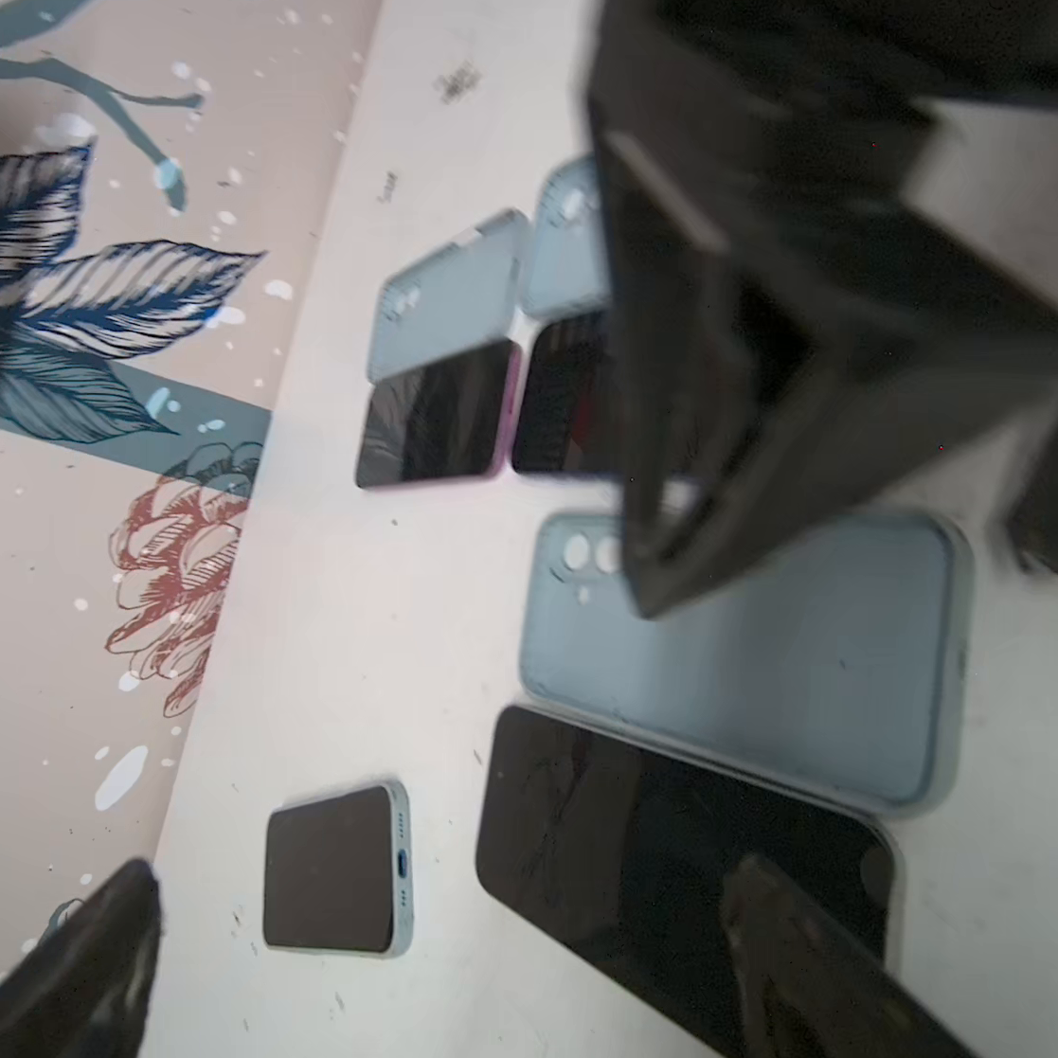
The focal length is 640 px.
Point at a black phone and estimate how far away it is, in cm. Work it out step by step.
Location: (664, 856)
Opposite edges: (635, 996), (714, 772)
Size in the image = √((714 − 635)² + (996 − 772)²) = 238 px
True size ≈ 7.1 cm
Distance = focal length × true size ÷ size in the image = 640 × 7.1 ÷ 238 = 19.1 cm
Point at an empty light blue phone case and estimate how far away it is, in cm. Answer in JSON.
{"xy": [763, 647], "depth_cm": 20.1}
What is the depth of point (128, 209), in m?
0.578
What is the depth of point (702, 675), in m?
0.216
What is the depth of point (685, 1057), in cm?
19.3
